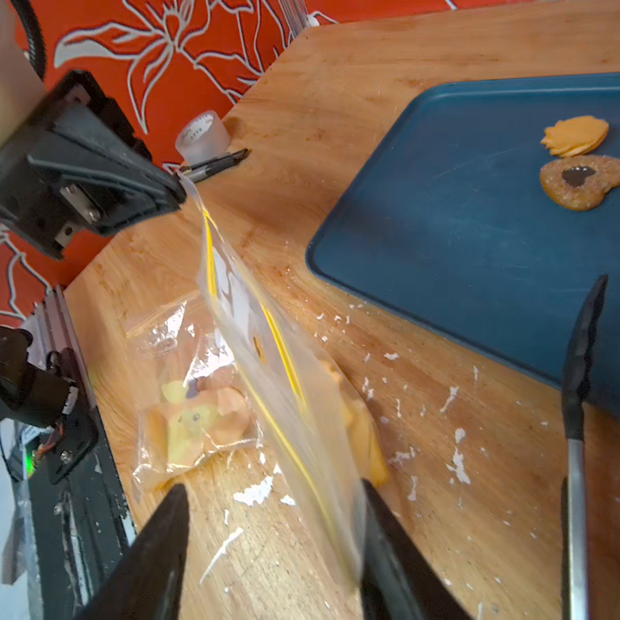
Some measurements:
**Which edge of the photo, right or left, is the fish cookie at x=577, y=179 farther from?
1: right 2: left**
2

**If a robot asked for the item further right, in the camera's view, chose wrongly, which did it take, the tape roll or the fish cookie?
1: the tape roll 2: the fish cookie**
1

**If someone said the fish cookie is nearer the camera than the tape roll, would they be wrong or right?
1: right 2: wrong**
1

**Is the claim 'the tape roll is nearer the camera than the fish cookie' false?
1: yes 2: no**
1

